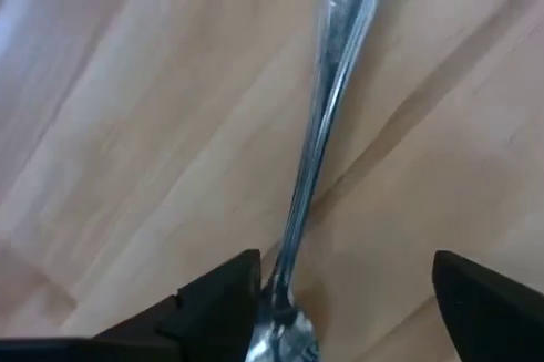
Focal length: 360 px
Where's the silver spoon near 308,187 relative to you, gripper frame, all three ways?
12 mm left; 21 mm up; 14 mm forward
